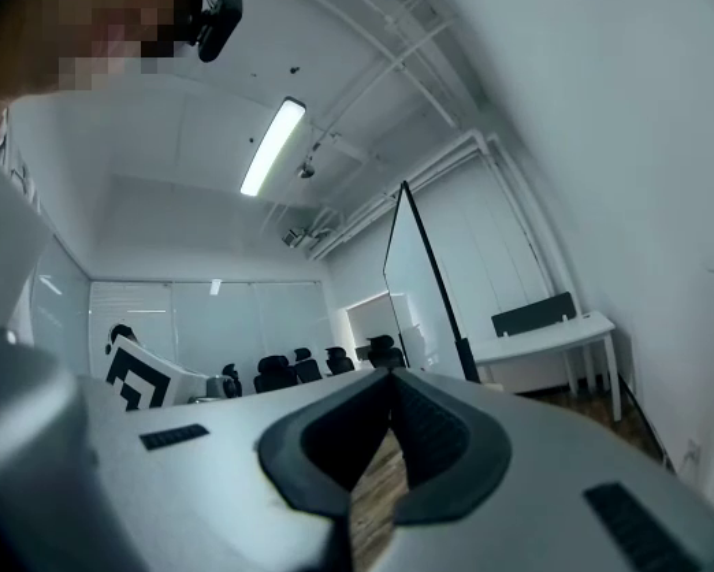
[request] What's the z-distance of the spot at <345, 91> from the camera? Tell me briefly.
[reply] About 1.70 m.
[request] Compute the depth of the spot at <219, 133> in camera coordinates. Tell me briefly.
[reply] 1.95 m.
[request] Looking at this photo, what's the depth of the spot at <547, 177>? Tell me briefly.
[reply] Estimated at 1.31 m.
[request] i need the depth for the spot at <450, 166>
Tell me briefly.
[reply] Depth: 2.01 m.
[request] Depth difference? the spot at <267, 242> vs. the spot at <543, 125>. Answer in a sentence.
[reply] The spot at <267, 242> is farther by 2.73 m.
